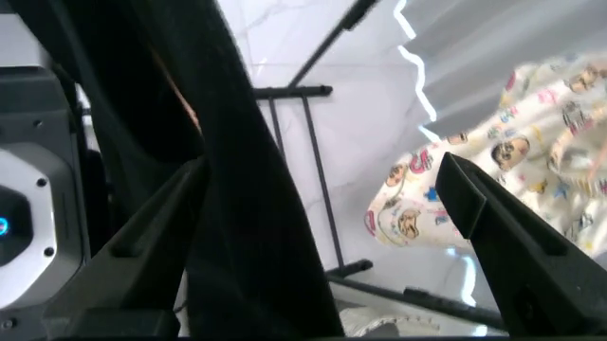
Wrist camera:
Query: Which object has the greater depth, pixel (382,257) or pixel (26,98)?
Result: Pixel (382,257).
Query: Work out which of pixel (400,92) and pixel (513,57) is closer to the camera.
Result: Pixel (513,57) is closer.
Query: How far does pixel (32,114) lie from the point of view of this shot? Report lengths in meters.
Result: Maybe 0.291 m.
Query: If I'm looking through this camera, how far away is pixel (568,74)? Report lengths in meters.
Result: 0.497 m from the camera.
Query: Could you estimate how far pixel (284,56) is from the camera? Report lengths in meters.
Result: 1.258 m, roughly.
Query: How far from pixel (400,92) is pixel (284,56)? Report lengths in meters.
Result: Looks like 0.577 m.
Query: how far pixel (513,57) from pixel (382,257)
Report lengths in meters.
Result: ~0.868 m
Query: I want to know how far pixel (26,98) is from pixel (568,74). Report lengths in meters.
Result: Approximately 0.728 m.
